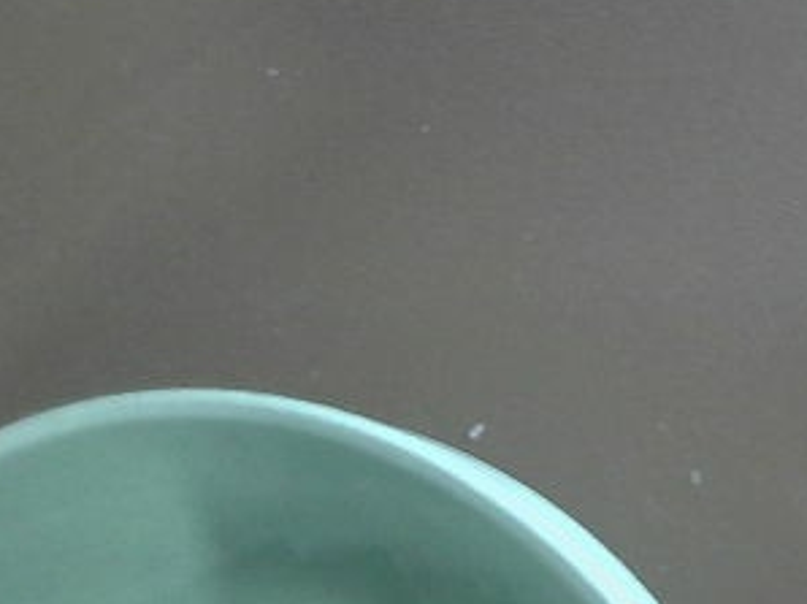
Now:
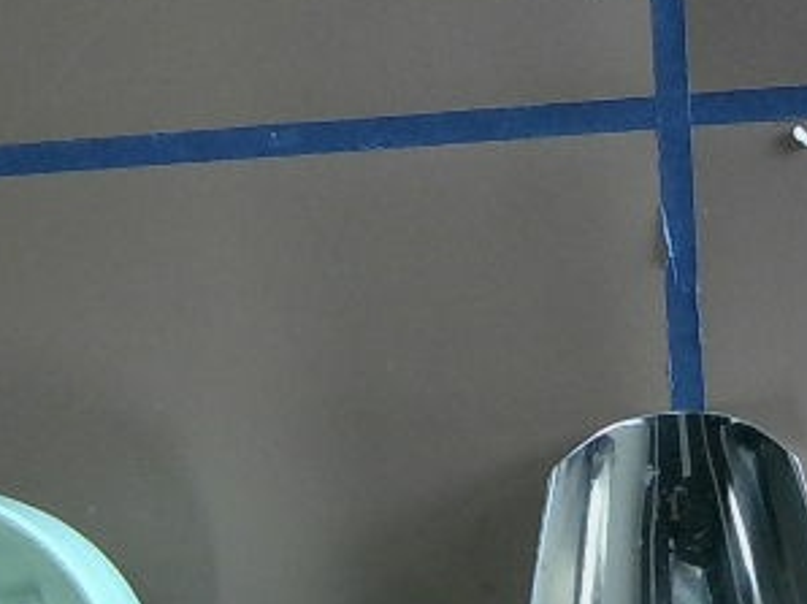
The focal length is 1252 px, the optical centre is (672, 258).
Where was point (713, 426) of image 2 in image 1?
out of view
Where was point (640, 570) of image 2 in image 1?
out of view
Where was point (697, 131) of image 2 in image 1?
out of view
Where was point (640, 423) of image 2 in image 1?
out of view
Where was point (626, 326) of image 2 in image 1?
out of view
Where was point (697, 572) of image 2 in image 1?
out of view
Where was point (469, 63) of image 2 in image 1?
out of view
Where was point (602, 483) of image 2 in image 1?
out of view
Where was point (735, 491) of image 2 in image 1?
out of view
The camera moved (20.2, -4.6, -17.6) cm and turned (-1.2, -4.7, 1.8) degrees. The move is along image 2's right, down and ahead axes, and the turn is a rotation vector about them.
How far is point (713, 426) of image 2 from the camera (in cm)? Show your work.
Match in image 1: out of view, so can't triangulate
Depth by eye ≈ 35.8 cm
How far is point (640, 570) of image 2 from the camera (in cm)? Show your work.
Match in image 1: out of view, so can't triangulate
Depth by eye ≈ 34.8 cm
